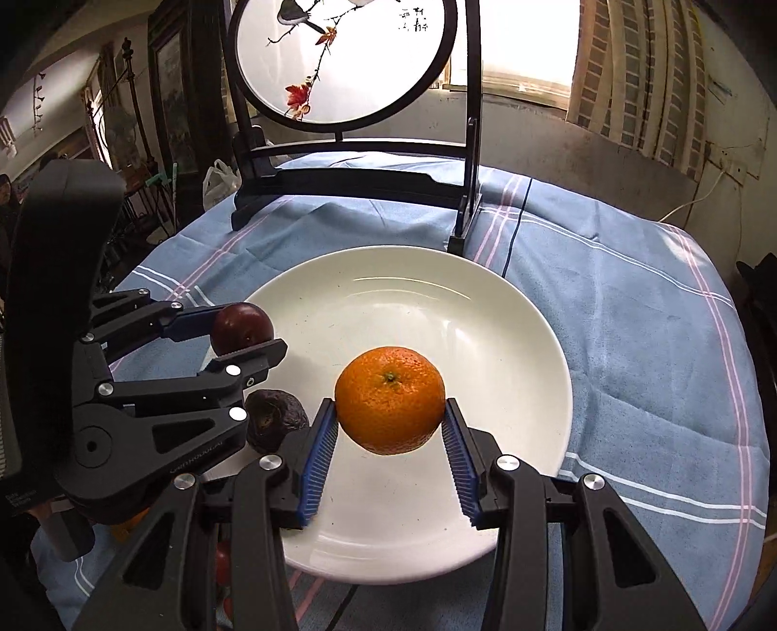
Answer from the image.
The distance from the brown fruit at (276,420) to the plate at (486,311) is 17 centimetres.
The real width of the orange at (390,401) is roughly 4 centimetres.
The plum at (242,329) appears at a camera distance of 15 centimetres.
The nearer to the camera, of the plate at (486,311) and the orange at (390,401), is the orange.
